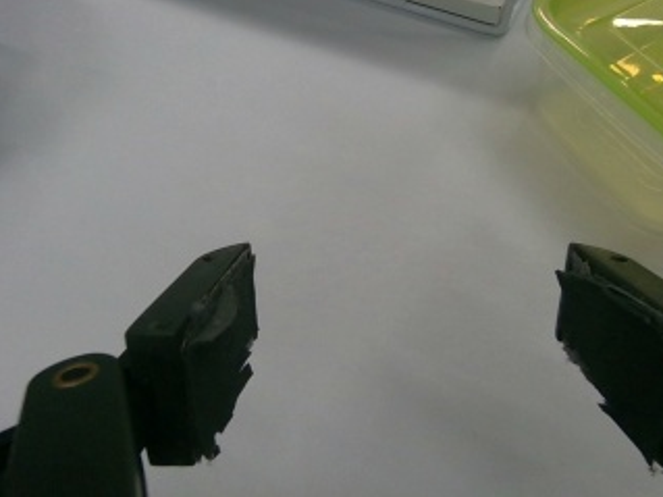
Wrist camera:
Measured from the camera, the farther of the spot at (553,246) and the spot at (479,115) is the spot at (479,115).
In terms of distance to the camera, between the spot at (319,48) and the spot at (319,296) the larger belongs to the spot at (319,48).
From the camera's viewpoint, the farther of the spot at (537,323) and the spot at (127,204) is the spot at (127,204).
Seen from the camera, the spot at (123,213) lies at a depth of 20 cm.
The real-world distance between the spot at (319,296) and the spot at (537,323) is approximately 8 cm.
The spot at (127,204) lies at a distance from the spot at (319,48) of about 12 cm.
